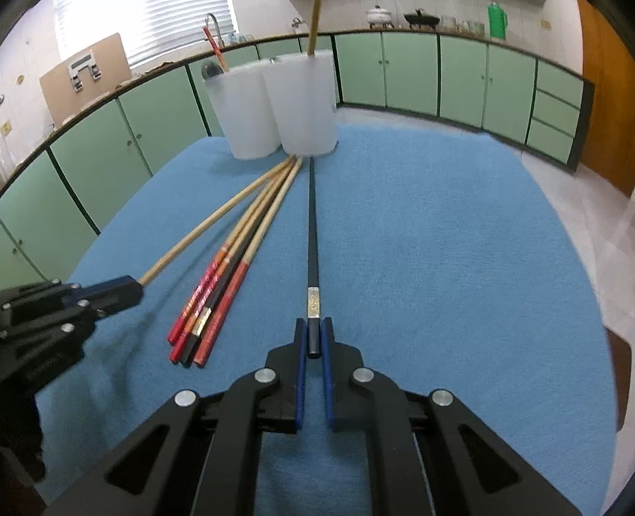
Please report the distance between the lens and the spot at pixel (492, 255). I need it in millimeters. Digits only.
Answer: 160
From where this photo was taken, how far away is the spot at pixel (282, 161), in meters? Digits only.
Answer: 0.294
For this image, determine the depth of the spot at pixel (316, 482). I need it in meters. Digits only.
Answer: 0.086
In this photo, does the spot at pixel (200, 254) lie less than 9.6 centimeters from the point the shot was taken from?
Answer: No
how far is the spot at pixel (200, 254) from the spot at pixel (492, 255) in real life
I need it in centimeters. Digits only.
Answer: 23.5
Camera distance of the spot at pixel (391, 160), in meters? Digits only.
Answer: 0.265
